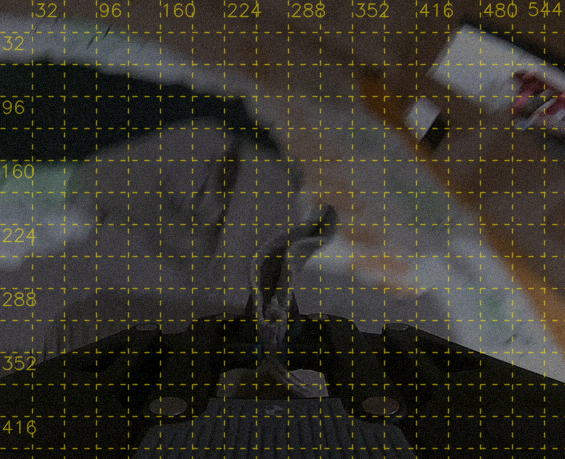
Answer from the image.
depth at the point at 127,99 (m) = 0.405
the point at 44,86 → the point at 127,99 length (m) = 0.112
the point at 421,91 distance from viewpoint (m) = 1.133
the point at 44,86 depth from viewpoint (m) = 0.341
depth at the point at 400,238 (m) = 0.505
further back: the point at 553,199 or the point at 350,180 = point at 553,199
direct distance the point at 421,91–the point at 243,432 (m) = 1.293
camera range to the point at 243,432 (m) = 0.055
